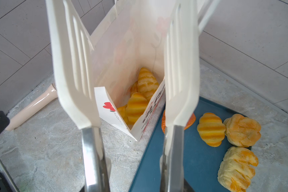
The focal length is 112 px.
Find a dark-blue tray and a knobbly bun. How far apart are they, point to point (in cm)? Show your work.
Dark-blue tray: pixel (196, 164), depth ≈ 32.5 cm
Knobbly bun: pixel (242, 129), depth ≈ 30.8 cm
Difference across the image ≈ 15.2 cm
Depth difference = 32.5 - 30.8 = 1.7 cm
Distance = √(difference across the image² + depth difference²) = √(15.2² + 1.7²) = 15.3 cm
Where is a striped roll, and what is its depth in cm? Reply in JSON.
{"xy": [211, 128], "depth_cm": 30.6}
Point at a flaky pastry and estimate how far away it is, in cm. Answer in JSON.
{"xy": [237, 167], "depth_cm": 28.2}
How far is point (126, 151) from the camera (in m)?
0.354
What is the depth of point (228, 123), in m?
0.323
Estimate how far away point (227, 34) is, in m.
0.339
